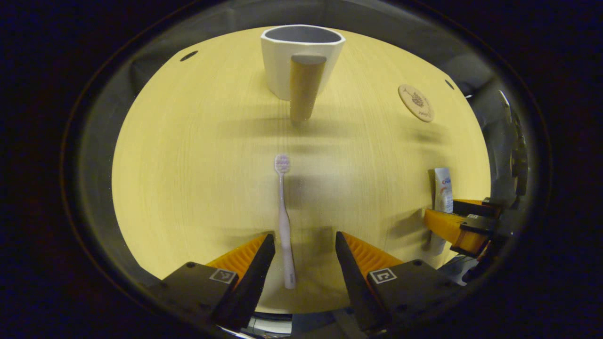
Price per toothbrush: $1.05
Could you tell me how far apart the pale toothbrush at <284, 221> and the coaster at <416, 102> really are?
about 291 mm
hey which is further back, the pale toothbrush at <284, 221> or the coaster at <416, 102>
the coaster
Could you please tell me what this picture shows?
It shows a wrist-camera view of a light wooden table with a pale toothbrush, a white cup with a wooden-looking handle, a round coaster-like disc and a tube held by a second gripper.
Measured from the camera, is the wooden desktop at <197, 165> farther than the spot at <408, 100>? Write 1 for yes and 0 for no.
0
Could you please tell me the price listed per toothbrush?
$1.05
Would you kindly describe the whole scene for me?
A fisheye view looks down on a pale yellow wooden table, with the black and orange fingers of a gripper at the bottom edge. A light toothbrush lies in the middle, with a white cup with a thick tan handle beyond it and a small round wooden disc towards the upper right. At the right, another orange and black gripper is at a small pale tube-like item.
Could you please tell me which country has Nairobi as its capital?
Nairobi is the capital of Kenya.
